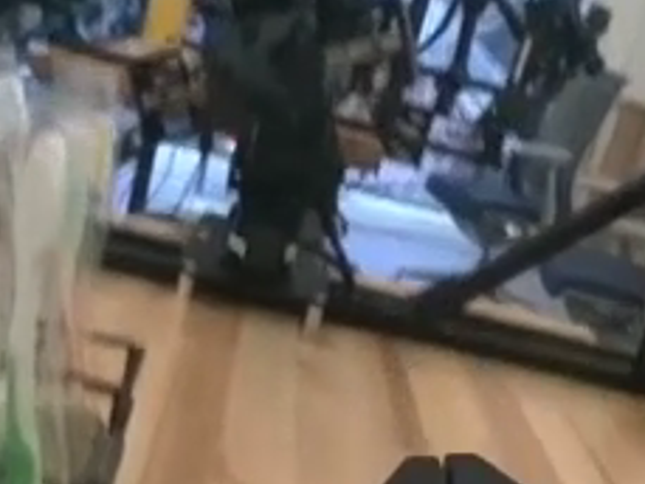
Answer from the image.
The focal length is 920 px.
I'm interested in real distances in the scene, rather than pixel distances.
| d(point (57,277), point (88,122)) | 4.0 cm |
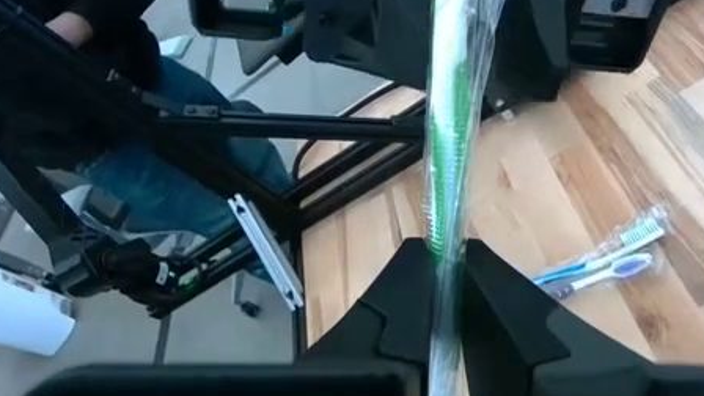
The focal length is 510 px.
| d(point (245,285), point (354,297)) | 157.8 cm |
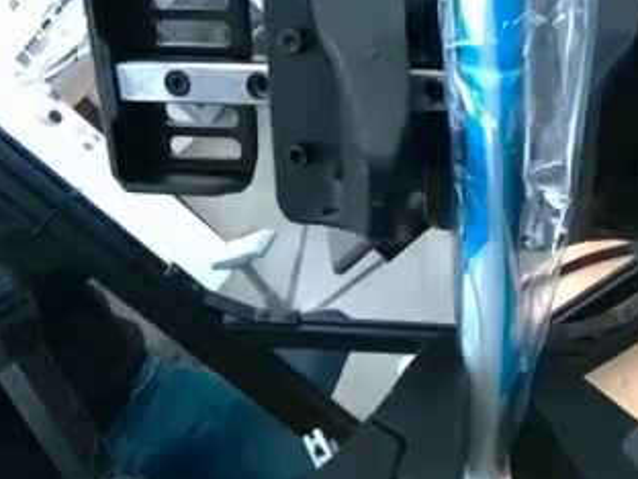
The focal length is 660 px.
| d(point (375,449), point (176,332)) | 49.0 cm |
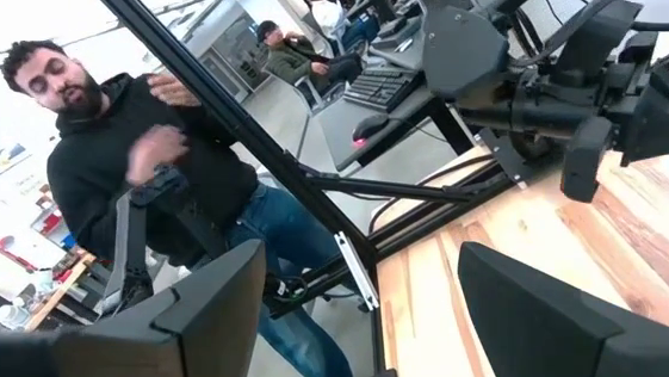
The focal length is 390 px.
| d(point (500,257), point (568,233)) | 53.2 cm |
